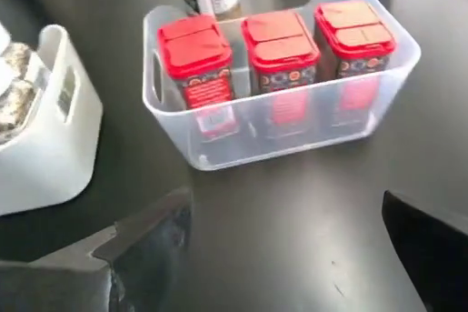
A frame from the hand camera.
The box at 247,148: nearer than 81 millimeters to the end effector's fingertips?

no

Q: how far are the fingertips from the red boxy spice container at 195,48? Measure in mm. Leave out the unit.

146

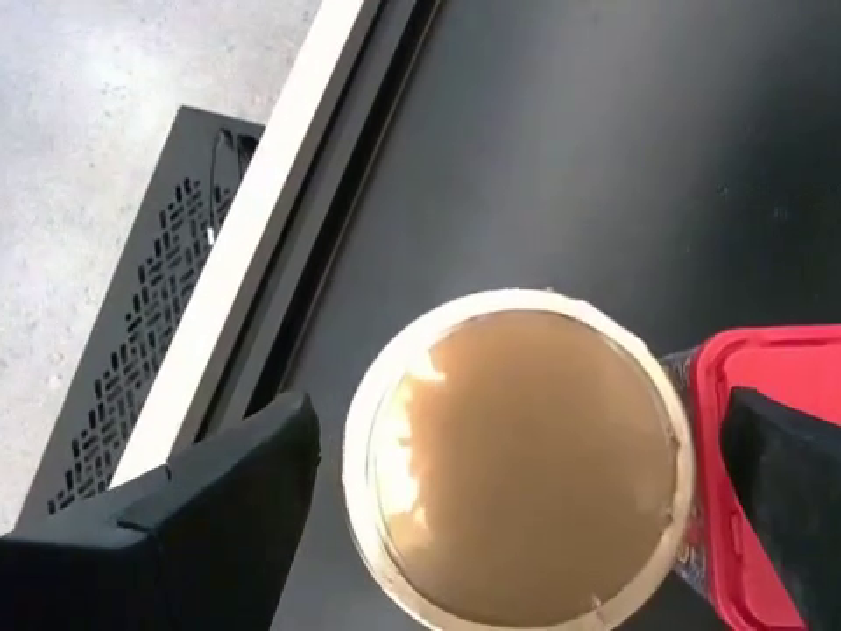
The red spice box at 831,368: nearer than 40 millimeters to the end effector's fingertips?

no

